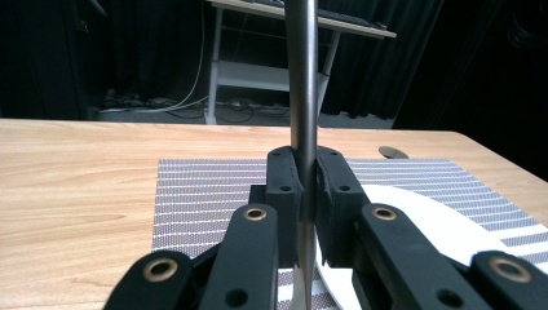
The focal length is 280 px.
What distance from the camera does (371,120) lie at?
243.3 centimetres

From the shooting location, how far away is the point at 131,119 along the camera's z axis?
5.237 ft

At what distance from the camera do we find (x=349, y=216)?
0.255 feet

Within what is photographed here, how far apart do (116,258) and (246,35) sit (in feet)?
5.832

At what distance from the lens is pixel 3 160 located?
0.878ft

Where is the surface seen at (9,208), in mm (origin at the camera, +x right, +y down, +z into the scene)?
(-212, 42, 224)

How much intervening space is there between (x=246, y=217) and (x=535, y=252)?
38.1 cm

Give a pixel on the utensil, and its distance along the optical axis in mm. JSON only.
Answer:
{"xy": [301, 78], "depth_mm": 89}

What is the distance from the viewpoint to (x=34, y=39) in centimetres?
99.1

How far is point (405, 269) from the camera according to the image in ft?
0.176

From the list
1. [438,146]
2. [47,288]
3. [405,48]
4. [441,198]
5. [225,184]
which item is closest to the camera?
[47,288]

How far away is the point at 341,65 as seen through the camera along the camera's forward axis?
2155mm

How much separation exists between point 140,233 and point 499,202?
0.443 metres

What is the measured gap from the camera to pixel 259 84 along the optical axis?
5.713ft

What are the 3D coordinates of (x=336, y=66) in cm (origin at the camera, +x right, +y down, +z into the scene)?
(47.7, -68.5, 215.2)

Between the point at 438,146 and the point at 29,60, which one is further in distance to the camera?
the point at 29,60

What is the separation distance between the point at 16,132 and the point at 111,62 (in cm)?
160.6
